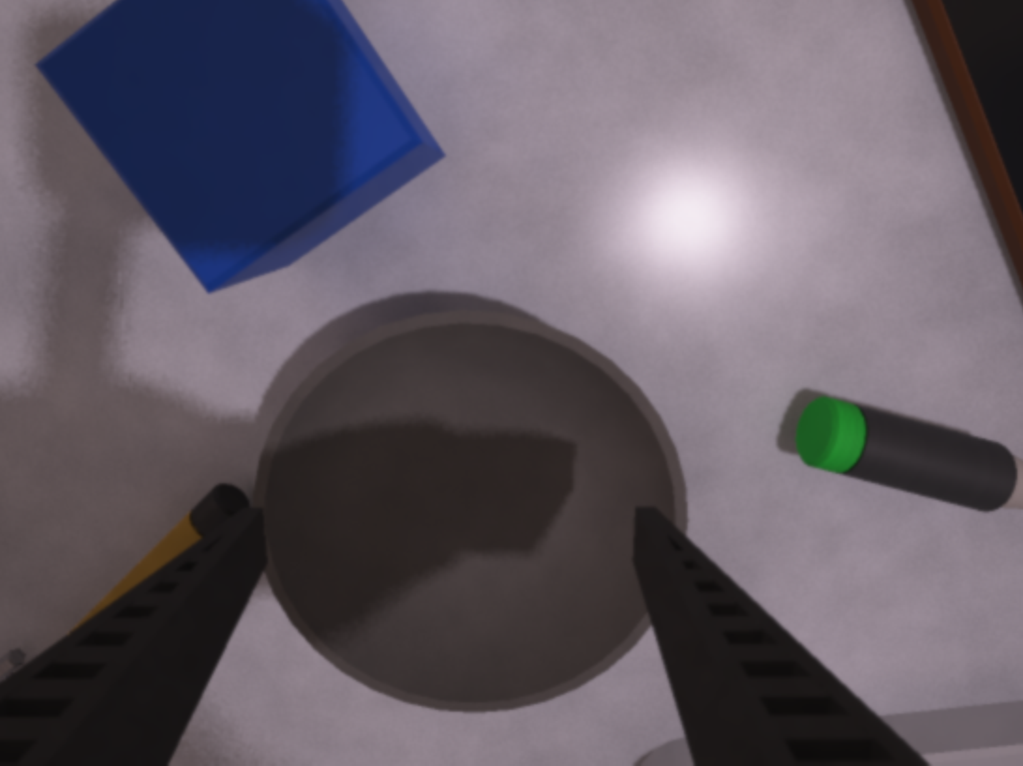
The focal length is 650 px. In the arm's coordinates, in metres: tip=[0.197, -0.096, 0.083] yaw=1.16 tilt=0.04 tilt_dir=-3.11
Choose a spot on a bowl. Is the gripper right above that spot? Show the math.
Bowl: pixel (465, 510)
Spot straight below the gripper: (461, 458)
Gap right in the picture ≈ 0.001 m
Gap up in the picture ≈ -0.016 m
Picture right, in the arm's axes = (cos(yaw), sin(yaw)) = (cos(1.16), sin(1.16)) = (0.399, 0.917)
Picture up, in the arm's axes = (-sin(yaw), cos(yaw)) = (-0.917, 0.399)
Move = gap right × picture right + gap up × picture up = 0.001 × (0.399, 0.917) + (-0.016) × (-0.917, 0.399) = (0.015, -0.005) m
New position = tip + move = (0.197, -0.096) + (0.015, -0.005) = (0.212, -0.101) m
Length of the move = √(0.015² + (-0.005)²) = 0.016 m
Lined up (within 0.02 m)? 0.016 < 0.02, so yes
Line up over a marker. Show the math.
Marker: pixel (928, 459)
Spot straight below the gripper: (461, 458)
Gap right in the picture ≈ 0.117 m
Gap up in the picture ≈ 0.006 m
Picture right, in the arm's axes = (cos(yaw), sin(yaw)) = (cos(1.16), sin(1.16)) = (0.399, 0.917)
Picture up, in the arm's axes = (-sin(yaw), cos(yaw)) = (-0.917, 0.399)
Move = gap right × picture right + gap up × picture up = 0.117 × (0.399, 0.917) + 0.006 × (-0.917, 0.399) = (0.041, 0.110) m
New position = tip + move = (0.197, -0.096) + (0.041, 0.110) = (0.238, 0.014) m
Length of the move = √(0.041² + 0.110²) = 0.117 m
Lined up to begin with (within 0.02 m)? 0.117 ≥ 0.02, so no
